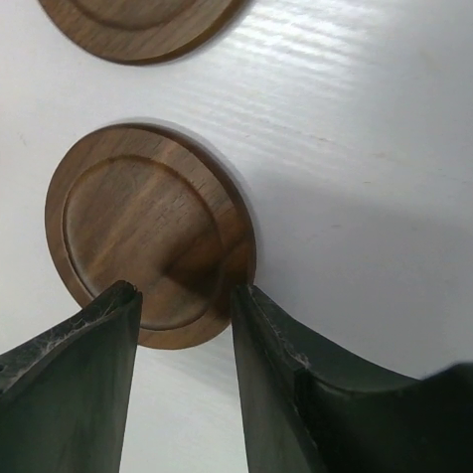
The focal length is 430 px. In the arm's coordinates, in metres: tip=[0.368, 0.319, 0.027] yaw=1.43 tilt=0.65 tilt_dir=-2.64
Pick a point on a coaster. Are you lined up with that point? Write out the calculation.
Coaster: at (150, 234)
Spot straight below the gripper: (195, 279)
Error right in the image ≈ -0.018 m
Error up in the image ≈ 0.015 m
Image right, in the arm's axes = (cos(yaw), sin(yaw)) = (cos(1.43), sin(1.43)) = (0.140, 0.990)
Image up, in the arm's axes = (-sin(yaw), cos(yaw)) = (-0.990, 0.140)
Move = error right · image right + error up · image up = -0.018 · (0.140, 0.990) + 0.015 · (-0.990, 0.140) = (-0.017, -0.016) m
Target = tip + move = (0.368, 0.319) + (-0.017, -0.016) = (0.351, 0.303) m
Distance to move = √((-0.017)² + (-0.016)²) = 0.023 m
Lined up (within 0.02 m)? 0.023 ≥ 0.02, so no
